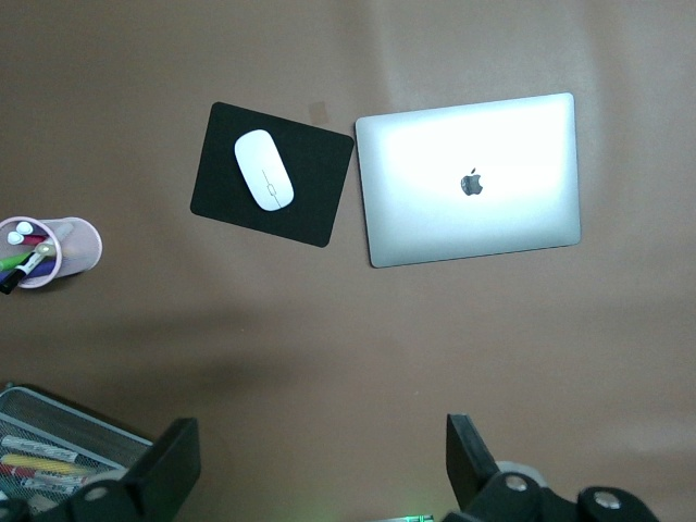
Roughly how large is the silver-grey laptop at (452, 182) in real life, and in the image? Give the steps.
Real size ≈ 30.1 cm
Opposite edges: (363, 193), (576, 168)
Apparent size = √((576 - 363)² + (193 - 168)²) = 214 px
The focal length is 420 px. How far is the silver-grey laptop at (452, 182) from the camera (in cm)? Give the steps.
Distance = focal length × real size / apparent size = 420 × 30.1 / 214 = 59.1 cm
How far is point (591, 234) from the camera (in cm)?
60.5
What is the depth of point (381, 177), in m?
0.592
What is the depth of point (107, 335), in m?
0.636
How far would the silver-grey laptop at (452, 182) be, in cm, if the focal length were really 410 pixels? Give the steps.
Distance = focal length × real size / apparent size = 410 × 30.1 / 214 = 57.7 cm
